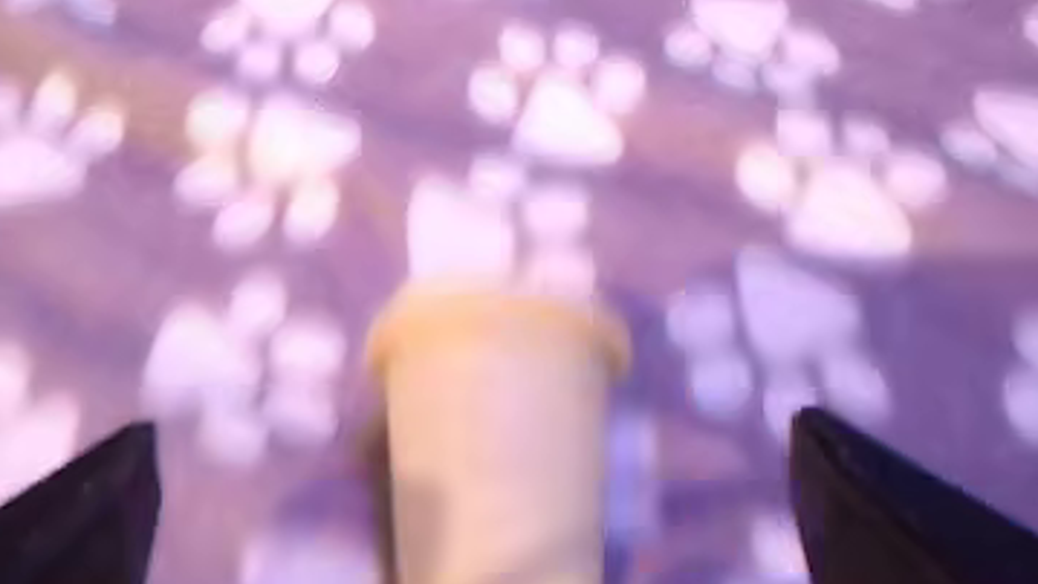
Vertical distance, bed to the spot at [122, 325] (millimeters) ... 0
